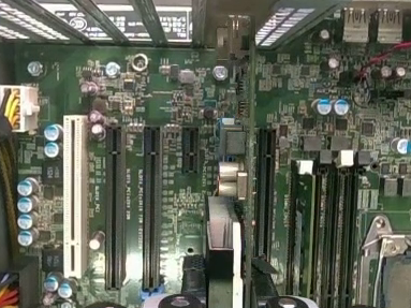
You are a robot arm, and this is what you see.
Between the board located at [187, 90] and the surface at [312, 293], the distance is 0.134 m.
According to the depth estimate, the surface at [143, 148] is 0.231 m from the camera.
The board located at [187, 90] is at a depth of 0.230 m.
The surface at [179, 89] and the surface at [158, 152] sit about 0.036 m from each other.
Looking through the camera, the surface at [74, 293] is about 0.236 m away.
